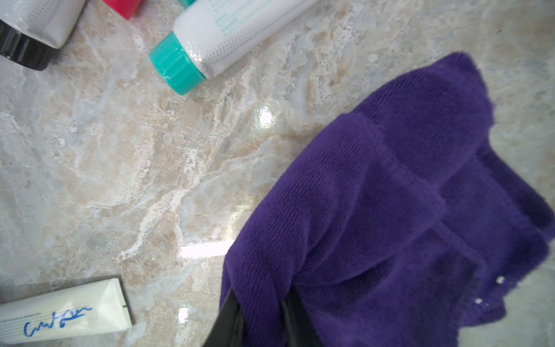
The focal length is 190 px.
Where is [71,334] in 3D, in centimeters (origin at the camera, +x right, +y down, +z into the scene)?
(-19.6, 15.1, 19.4)

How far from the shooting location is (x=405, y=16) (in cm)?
11.6

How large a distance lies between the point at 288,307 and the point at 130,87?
17.0 centimetres

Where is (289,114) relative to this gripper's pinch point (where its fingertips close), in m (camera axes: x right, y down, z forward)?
(0.014, -0.089, 0.039)

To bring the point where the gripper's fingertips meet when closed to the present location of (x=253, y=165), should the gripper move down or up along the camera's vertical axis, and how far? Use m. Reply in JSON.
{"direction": "up", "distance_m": 0.056}

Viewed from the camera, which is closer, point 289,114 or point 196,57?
point 196,57

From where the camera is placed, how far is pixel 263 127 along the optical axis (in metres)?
0.138

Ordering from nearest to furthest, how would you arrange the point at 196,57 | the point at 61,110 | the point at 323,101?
1. the point at 196,57
2. the point at 323,101
3. the point at 61,110

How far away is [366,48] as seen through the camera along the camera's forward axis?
4.78 inches

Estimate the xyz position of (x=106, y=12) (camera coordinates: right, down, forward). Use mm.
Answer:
(-115, -107, 138)

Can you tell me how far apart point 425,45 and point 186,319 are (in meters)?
0.265

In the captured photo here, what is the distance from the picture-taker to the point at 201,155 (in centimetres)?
14.7

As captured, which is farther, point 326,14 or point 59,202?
point 59,202

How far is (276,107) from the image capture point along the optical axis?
0.135 metres

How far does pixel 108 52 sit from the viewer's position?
0.143 meters

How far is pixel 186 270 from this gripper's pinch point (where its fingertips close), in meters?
0.104

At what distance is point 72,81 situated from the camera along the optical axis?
150 mm

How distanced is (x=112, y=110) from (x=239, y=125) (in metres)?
0.101

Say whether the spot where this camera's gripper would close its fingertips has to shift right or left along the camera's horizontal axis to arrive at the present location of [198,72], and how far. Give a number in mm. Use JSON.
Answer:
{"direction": "left", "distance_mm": 42}

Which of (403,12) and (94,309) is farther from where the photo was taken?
(94,309)

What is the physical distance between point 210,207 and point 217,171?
1.08 inches

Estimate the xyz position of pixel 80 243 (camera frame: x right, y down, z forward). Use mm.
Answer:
(-169, 59, 175)

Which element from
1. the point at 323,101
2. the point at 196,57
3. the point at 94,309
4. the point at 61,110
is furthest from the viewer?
the point at 94,309

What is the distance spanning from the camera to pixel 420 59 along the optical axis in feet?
0.389

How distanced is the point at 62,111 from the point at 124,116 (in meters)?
0.054

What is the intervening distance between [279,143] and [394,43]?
9.0cm

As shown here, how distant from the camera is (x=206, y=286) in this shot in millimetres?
167
